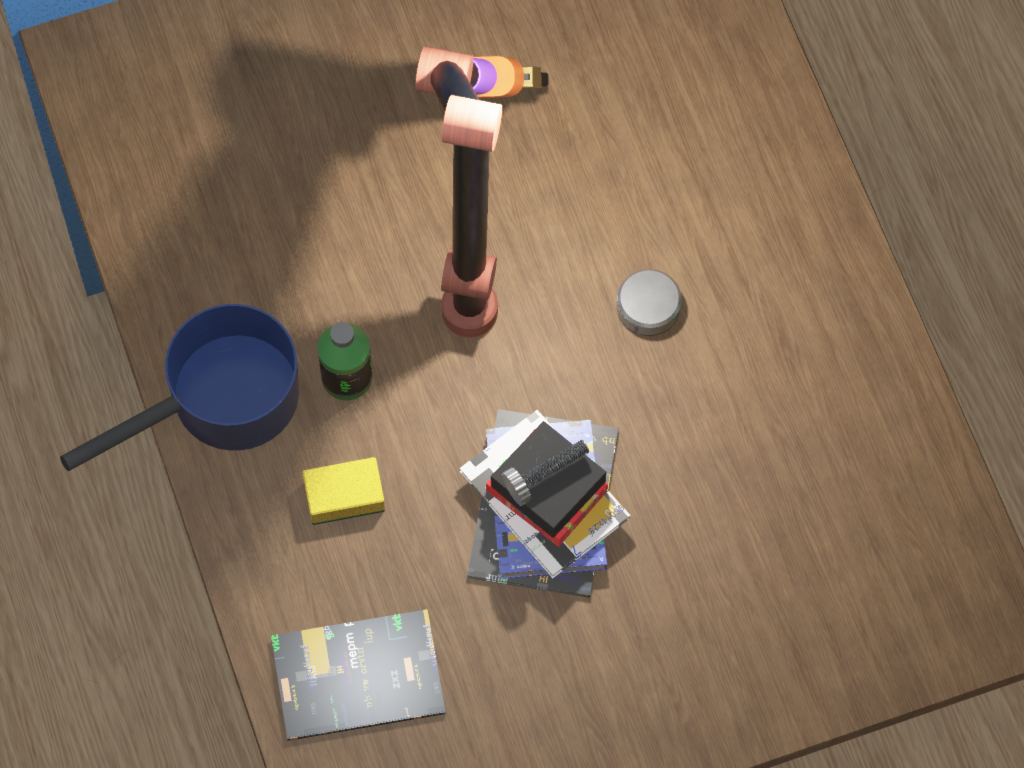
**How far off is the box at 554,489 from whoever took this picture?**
Around 407 cm.

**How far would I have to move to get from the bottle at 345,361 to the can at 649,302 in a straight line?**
Approximately 42 cm.

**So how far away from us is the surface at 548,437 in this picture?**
Its depth is about 410 cm.

